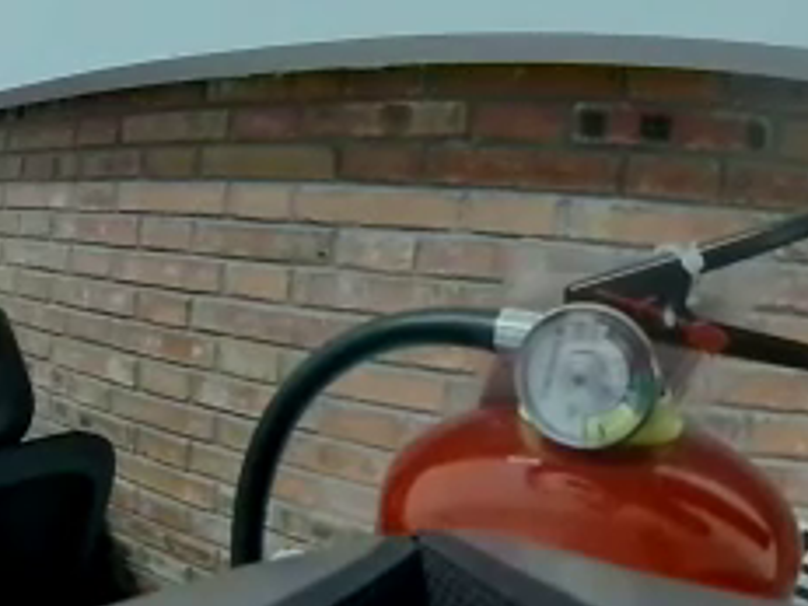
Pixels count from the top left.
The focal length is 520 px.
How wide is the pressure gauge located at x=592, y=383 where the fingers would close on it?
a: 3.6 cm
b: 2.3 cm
a
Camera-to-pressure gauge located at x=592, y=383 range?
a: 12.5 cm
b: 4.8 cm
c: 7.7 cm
a
